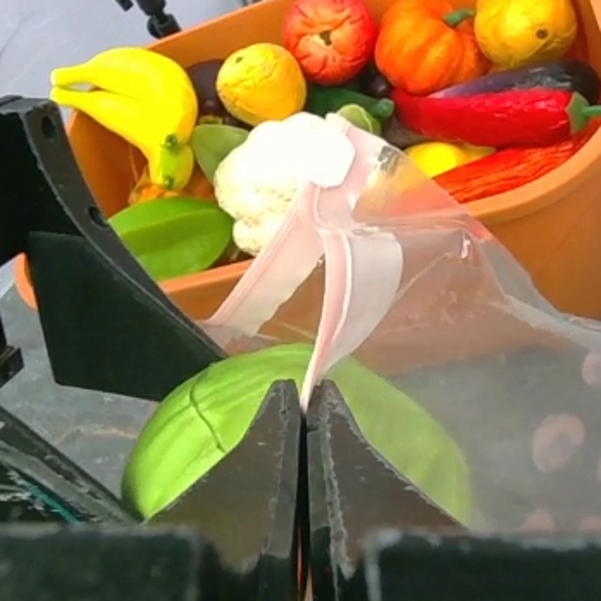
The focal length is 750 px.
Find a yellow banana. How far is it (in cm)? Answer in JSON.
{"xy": [100, 102], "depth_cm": 55.2}
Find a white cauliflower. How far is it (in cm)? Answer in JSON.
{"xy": [293, 152], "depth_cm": 48.2}
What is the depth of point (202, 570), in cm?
3.6
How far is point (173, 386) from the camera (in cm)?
25.2
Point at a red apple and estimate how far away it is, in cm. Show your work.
Pixel: (329, 28)
Opposite edges: (296, 1), (362, 67)
Size in the image = √((362 - 296)² + (67 - 1)²) = 93 px
Real size ≈ 6.4 cm
Depth = focal length · real size / size in the image = 750 · 6.4 / 93 = 51.6 cm
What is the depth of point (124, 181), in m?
0.596
